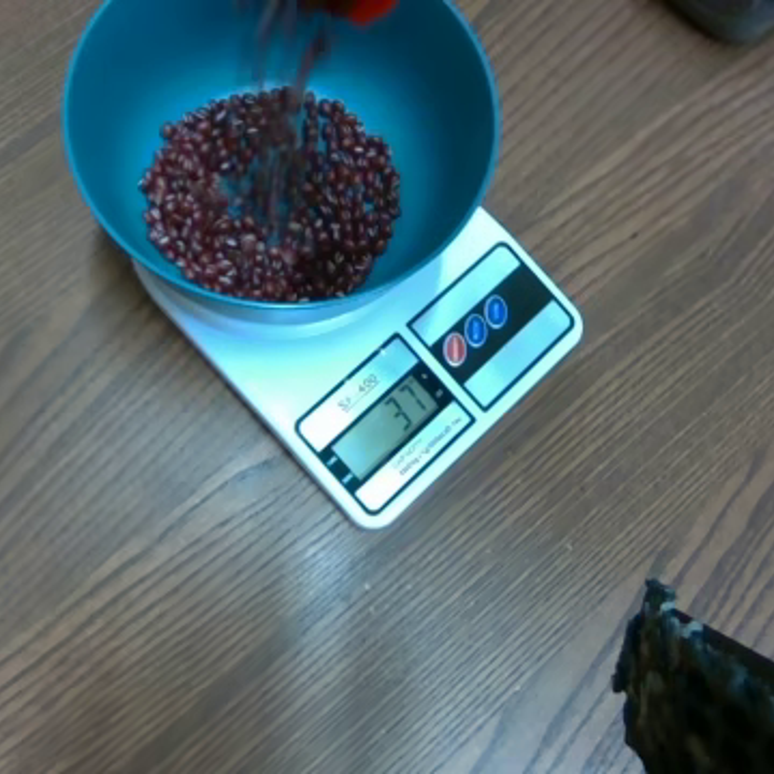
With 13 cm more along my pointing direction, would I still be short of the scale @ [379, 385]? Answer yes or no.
Yes.

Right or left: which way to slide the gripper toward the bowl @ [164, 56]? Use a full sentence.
With the gripper as reference, the bowl @ [164, 56] sits to the left.

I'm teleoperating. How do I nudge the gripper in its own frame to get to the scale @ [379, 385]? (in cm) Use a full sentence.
It's 3.7 cm to the right, 6.9 cm down and 22.1 cm forward.

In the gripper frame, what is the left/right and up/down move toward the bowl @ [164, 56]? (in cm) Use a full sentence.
The gripper should go 6.0 cm to the left and 6.9 cm up.

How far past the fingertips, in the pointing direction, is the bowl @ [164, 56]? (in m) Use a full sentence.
Moving straight along its axis, the tool tip reaches the level of the bowl @ [164, 56] after 0.272 m.

